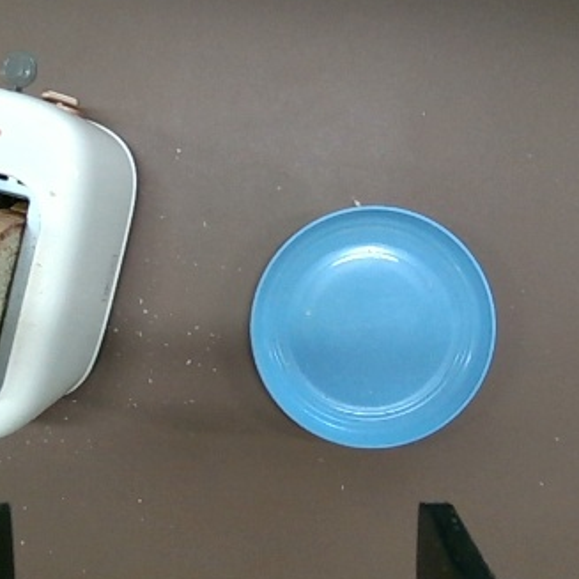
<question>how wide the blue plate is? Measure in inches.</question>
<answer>7.8</answer>
